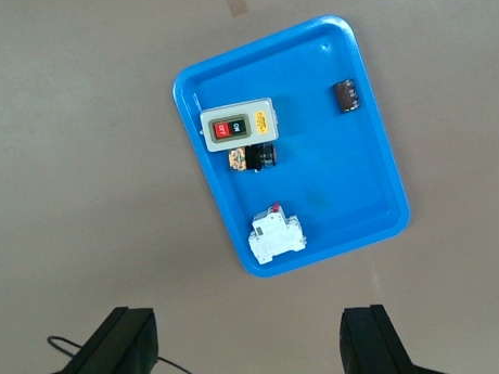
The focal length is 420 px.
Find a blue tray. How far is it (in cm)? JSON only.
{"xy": [335, 177], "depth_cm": 63.8}
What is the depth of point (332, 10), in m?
0.587
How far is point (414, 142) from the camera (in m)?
0.624
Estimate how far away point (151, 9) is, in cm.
59.5
